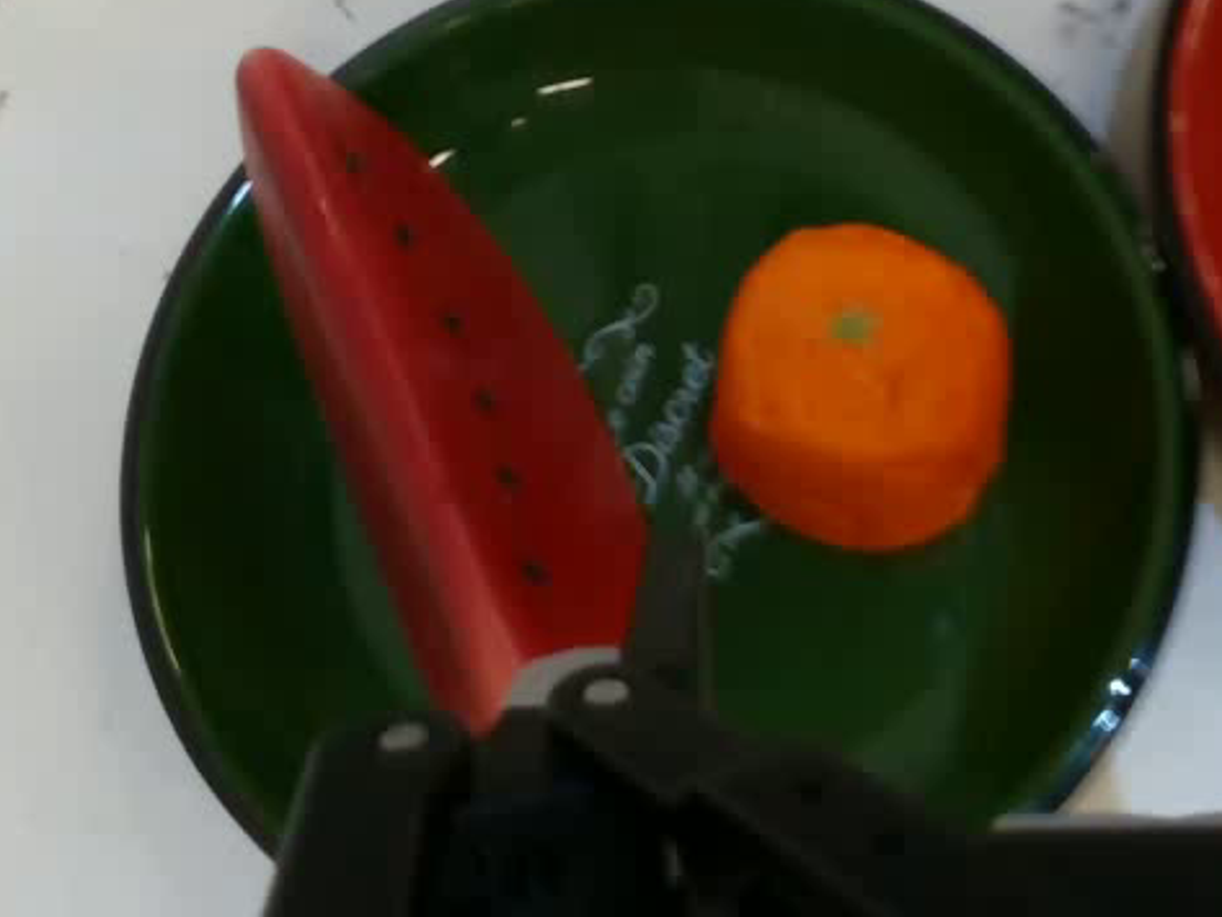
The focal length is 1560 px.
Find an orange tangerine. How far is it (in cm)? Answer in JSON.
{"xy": [861, 383], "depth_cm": 29.2}
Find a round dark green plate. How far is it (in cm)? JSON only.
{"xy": [1019, 554], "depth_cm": 32.3}
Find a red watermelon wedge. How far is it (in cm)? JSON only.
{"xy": [437, 388], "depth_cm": 26.9}
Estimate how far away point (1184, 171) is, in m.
0.314
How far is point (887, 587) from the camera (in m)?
0.325
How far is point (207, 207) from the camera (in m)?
0.385
